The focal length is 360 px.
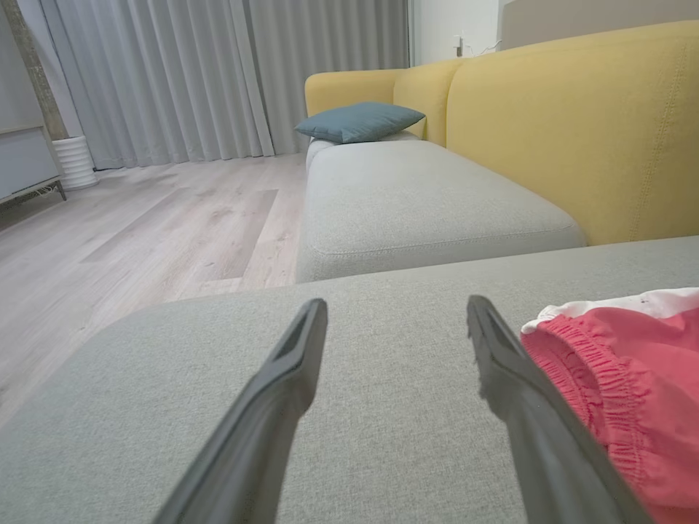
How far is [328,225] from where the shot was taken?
0.70m

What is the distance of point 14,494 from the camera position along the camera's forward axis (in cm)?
24.4

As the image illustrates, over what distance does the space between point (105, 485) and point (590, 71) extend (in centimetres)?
92.6

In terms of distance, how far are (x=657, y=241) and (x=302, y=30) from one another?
353.9cm

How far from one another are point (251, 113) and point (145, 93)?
2.959 feet

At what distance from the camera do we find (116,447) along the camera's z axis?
0.26m

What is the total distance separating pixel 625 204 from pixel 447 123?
3.456 feet

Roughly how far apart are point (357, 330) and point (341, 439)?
0.12 m

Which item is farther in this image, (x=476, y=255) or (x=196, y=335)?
(x=476, y=255)

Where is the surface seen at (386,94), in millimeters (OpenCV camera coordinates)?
(279, -1231, 2636)

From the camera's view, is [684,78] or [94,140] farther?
[94,140]

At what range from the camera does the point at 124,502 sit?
22.2 cm

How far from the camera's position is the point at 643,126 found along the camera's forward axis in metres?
0.54

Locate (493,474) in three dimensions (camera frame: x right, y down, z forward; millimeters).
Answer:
(86, 128, 197)

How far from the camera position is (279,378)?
0.08 metres

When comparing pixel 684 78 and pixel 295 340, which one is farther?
pixel 684 78

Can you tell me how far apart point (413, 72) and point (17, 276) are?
216.6 centimetres

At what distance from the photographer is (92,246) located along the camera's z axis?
1.74 meters

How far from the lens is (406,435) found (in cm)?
23.0

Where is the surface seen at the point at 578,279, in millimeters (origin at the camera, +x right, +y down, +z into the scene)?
(259, 19, 372)

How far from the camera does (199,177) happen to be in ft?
9.55

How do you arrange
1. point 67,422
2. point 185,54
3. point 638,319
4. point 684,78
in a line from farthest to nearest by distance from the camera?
point 185,54 → point 684,78 → point 67,422 → point 638,319

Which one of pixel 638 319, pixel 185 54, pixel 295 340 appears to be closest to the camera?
pixel 295 340
